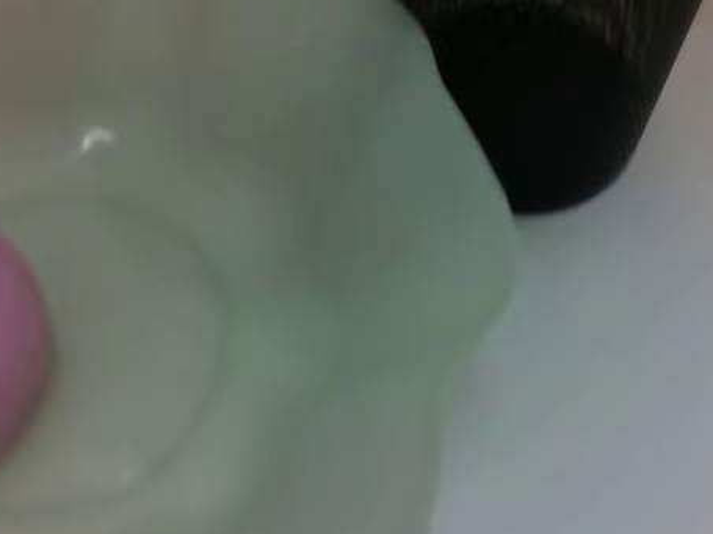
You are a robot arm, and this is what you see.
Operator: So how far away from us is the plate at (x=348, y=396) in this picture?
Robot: 0.243 meters
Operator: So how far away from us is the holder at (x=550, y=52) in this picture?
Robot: 0.229 meters
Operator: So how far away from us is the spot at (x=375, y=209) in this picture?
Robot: 0.247 meters
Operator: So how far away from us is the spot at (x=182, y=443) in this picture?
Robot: 0.239 meters
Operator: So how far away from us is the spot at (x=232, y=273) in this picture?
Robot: 0.267 meters
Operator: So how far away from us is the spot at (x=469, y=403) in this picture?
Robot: 0.251 meters
